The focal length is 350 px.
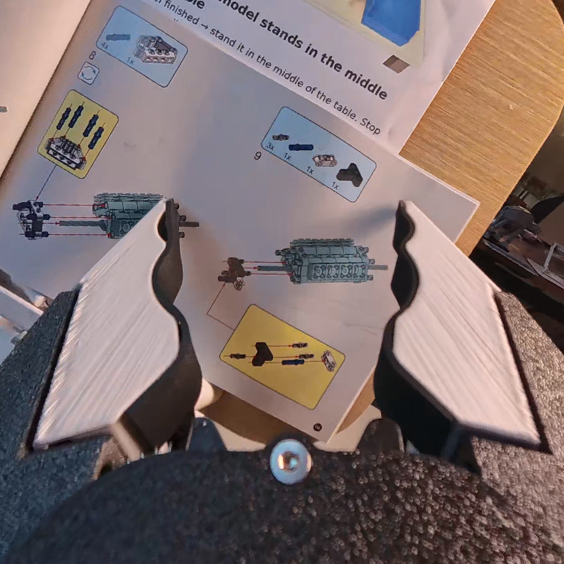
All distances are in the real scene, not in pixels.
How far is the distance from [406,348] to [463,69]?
0.410ft

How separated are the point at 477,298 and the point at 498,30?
12.1 centimetres

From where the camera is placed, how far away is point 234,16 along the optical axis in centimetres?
13.2

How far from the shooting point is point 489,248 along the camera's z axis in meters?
1.343

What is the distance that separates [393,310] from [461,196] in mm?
55

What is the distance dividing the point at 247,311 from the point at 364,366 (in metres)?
0.055

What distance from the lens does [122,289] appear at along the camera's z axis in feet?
0.298

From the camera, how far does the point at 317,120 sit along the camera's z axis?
13.5cm

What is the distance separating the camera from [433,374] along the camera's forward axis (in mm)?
71

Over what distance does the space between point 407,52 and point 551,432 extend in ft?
0.450

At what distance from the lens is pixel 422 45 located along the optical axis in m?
0.130

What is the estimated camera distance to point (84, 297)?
89mm

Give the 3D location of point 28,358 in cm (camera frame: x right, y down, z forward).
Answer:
(-5.1, 1.5, 7.5)

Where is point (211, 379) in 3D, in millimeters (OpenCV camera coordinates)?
(-30, 40, 157)

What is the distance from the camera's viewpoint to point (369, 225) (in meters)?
0.143

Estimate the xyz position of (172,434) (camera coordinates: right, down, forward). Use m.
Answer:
(-0.022, 0.030, 0.077)

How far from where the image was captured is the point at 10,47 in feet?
0.417
